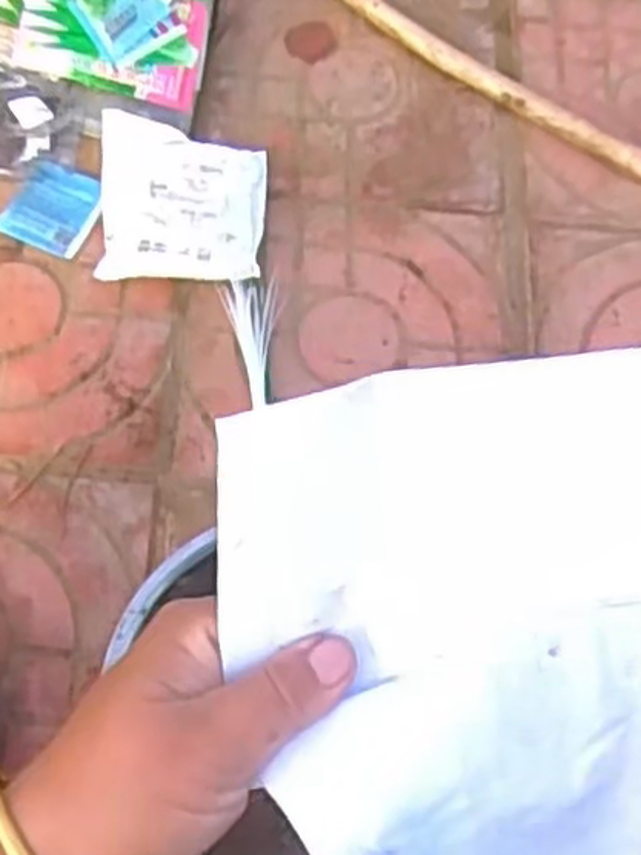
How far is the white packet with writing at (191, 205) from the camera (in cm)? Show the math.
Edges: (100, 190), (267, 190)
Real size ≈ 15.3 cm
Size in pixels = 267 - 100 = 167 px
Focal length ≈ 990 px
Depth = focal length × real size / size in pixels = 990 × 15.3 / 167 = 90.7 cm
